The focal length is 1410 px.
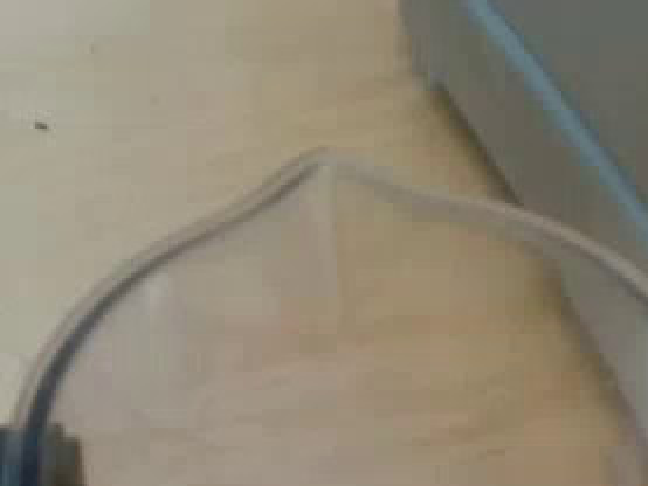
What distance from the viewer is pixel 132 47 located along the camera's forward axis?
1.293 feet

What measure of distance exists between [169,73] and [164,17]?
0.029 m

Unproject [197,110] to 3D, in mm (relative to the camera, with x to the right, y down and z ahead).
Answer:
(-33, -35, 369)

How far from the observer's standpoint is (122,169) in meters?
0.350

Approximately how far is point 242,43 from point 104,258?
95 mm

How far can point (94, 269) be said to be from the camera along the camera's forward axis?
1.054 feet

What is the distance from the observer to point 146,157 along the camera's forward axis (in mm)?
354

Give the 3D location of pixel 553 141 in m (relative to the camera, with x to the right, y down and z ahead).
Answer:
(0.045, -0.020, 0.278)

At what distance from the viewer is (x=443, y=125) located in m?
0.357

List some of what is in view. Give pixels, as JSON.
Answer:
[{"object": "clear measuring glass", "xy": [347, 209]}]

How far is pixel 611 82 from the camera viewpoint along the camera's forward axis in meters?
0.252

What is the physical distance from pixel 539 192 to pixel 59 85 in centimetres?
15.0

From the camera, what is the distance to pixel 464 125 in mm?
357

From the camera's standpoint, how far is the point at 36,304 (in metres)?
0.313

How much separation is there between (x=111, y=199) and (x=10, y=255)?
29 millimetres
